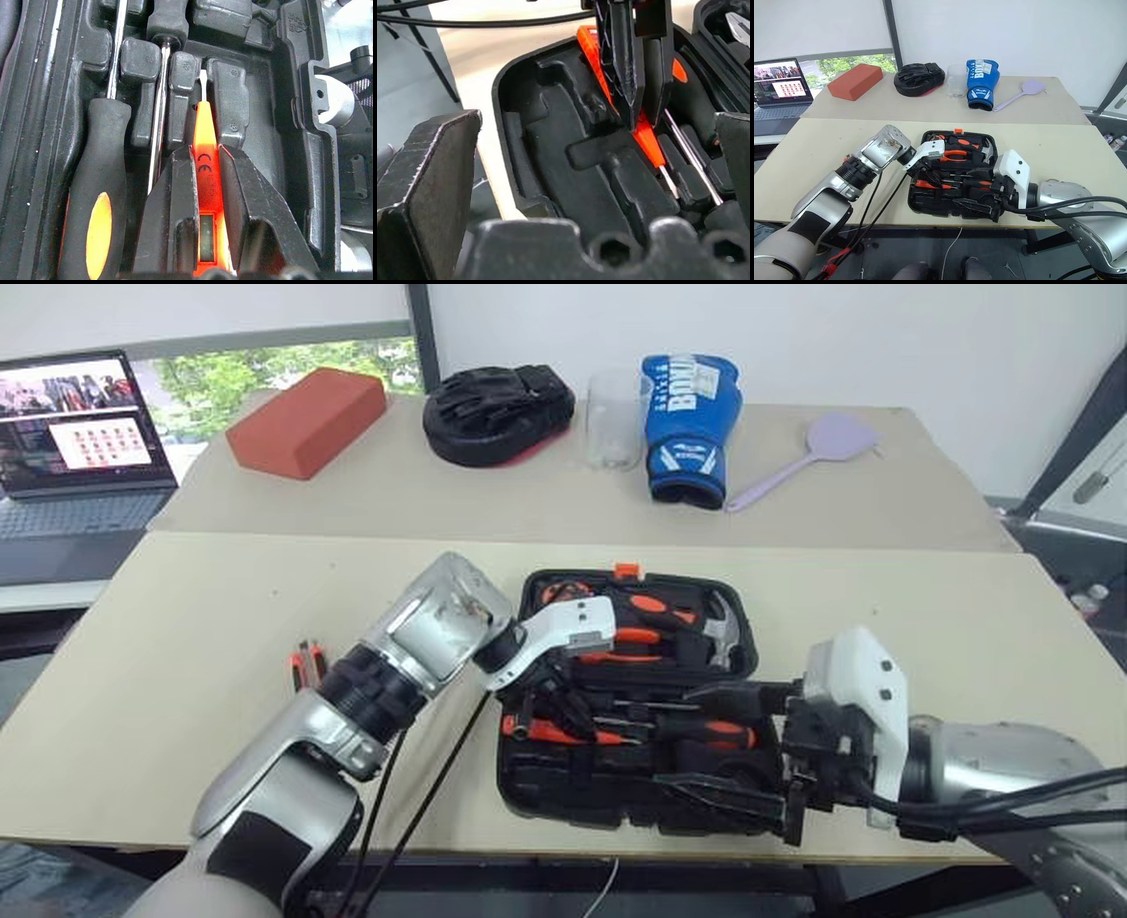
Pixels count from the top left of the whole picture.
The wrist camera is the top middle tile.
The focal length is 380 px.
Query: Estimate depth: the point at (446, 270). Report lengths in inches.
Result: 2.8 inches
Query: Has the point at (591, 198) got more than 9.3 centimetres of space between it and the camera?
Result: Yep
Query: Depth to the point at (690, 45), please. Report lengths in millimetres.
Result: 245 millimetres
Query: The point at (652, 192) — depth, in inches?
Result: 7.8 inches
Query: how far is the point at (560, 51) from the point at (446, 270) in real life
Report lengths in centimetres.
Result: 19.7 centimetres
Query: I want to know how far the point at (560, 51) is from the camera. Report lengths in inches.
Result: 9.8 inches
